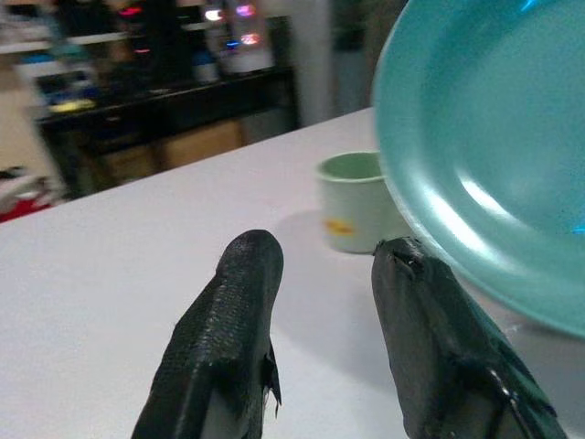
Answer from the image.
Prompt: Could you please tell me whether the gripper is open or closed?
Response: The gripper is open, with a gap between its two dark fingers.

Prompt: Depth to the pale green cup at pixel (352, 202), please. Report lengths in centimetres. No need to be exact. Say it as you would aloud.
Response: Thirty-six centimetres

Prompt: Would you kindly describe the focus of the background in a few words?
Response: Blurry and out of focus.

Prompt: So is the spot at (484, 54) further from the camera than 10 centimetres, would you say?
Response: Yes

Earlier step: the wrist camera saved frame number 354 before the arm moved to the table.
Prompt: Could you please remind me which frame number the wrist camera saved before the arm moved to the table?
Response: The wrist camera saved frame number 354.

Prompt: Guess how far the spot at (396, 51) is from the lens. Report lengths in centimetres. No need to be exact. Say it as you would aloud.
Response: Twenty-one centimetres

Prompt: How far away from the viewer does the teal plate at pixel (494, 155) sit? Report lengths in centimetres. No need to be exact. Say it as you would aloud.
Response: Twenty-one centimetres

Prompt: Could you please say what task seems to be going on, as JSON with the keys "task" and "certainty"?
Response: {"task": "handling tableware on a white table, possibly moving a cup or a plate", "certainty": "low"}

